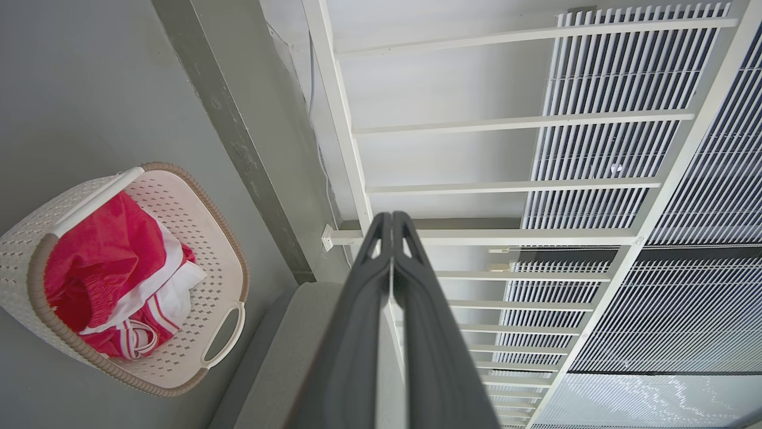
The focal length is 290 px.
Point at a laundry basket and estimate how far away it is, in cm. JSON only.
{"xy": [162, 188], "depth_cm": 40.8}
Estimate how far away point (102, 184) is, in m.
0.306
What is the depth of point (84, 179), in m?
0.394
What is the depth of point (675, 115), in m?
0.612
